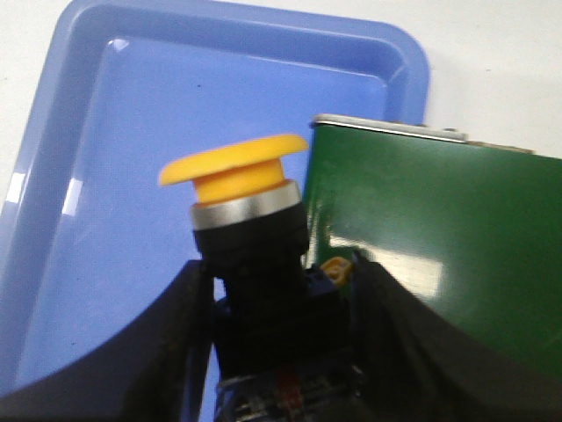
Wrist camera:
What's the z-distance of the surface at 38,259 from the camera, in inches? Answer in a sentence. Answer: Looking through the camera, the surface at 38,259 is about 11.8 inches away.
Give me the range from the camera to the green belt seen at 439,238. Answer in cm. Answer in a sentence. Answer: The green belt seen at 439,238 has a depth from the camera of 21.6 centimetres.
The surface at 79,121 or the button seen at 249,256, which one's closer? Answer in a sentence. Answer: In the depth comparison of the button seen at 249,256 and the surface at 79,121, the closer one is the button seen at 249,256.
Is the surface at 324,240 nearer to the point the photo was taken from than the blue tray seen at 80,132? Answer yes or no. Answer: Yes
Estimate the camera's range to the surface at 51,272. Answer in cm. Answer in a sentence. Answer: The depth of the surface at 51,272 is 30.7 centimetres.
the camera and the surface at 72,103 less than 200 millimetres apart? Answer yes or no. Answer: No
